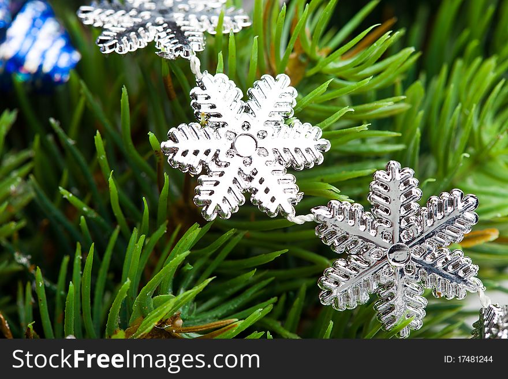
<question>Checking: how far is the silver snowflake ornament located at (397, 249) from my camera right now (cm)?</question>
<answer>14.2 cm.</answer>
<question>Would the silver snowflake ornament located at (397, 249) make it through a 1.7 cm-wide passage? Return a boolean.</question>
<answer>False</answer>
